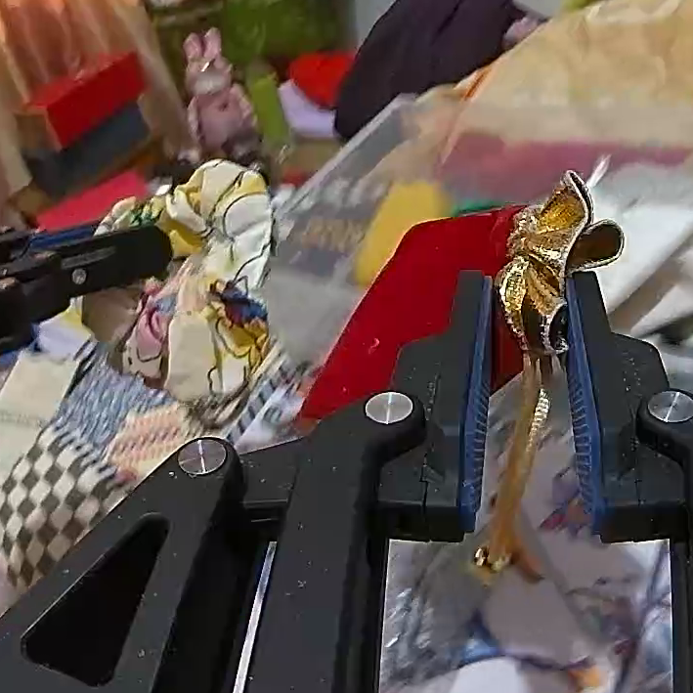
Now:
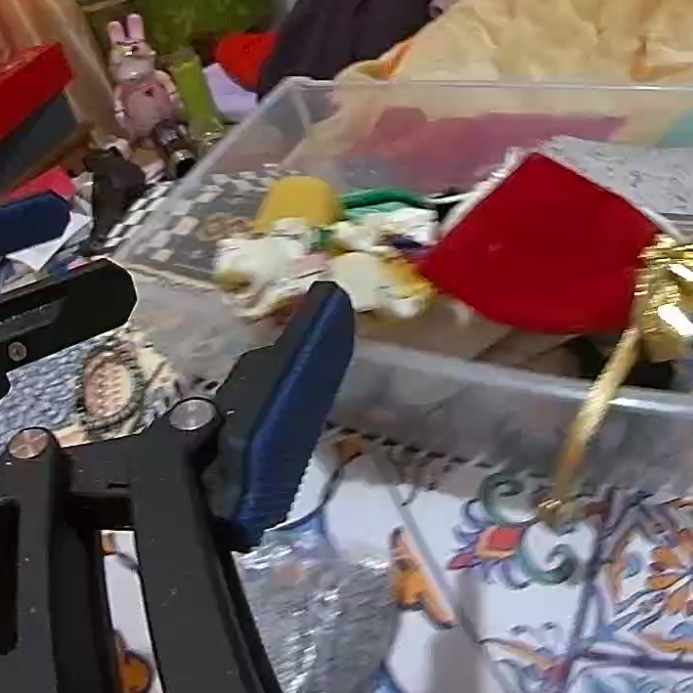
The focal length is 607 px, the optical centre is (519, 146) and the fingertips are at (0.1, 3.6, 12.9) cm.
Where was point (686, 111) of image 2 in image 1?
out of view
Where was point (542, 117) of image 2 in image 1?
[616, 144]
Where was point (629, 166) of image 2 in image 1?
out of view
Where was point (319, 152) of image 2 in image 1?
[413, 166]
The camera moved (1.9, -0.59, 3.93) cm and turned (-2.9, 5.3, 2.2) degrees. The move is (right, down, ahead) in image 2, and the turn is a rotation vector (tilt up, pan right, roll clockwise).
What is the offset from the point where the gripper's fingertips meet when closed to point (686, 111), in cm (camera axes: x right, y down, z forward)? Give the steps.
Match in image 1: out of view, so can't triangulate
Estimated depth ≈ 26.7 cm
Right of the camera ≈ 7.6 cm
Down from the camera ≈ -1.6 cm
Offset = (right, down, depth) − fingertips = (7.6, -1.6, 26.7) − (0.1, 3.6, 12.9) = (7.5, -5.2, 13.8) cm
Would the fingertips close on that exact spot? no
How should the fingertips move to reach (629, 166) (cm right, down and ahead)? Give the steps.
Match in image 1: out of view, so can't triangulate
Estimated depth ≈ 29.0 cm
Right of the camera = (x − centre x) × depth / focal length = (629 − 519) × 29.0 / 607 = 5.3 cm
Down from the camera = (y − centre y) × depth / focal length = (166 − 146) × 29.0 / 607 = 1.0 cm
Offset = (right, down, depth) − fingertips = (5.3, 1.0, 29.0) − (0.1, 3.6, 12.9) = (5.2, -2.6, 16.1) cm
Would the fingertips close on that exact spot? no
